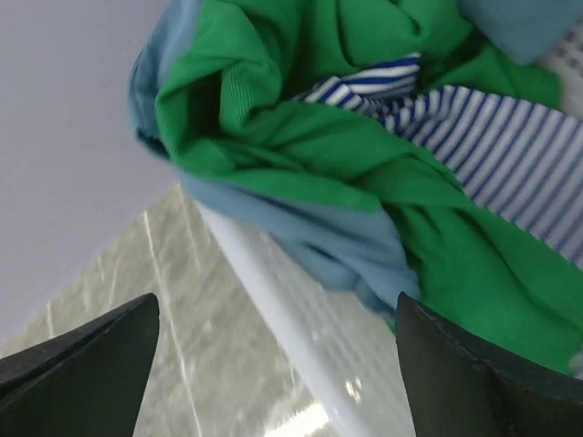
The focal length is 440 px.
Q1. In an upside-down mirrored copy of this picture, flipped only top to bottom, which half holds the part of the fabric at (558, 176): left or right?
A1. Right.

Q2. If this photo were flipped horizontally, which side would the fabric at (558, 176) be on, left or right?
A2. Left.

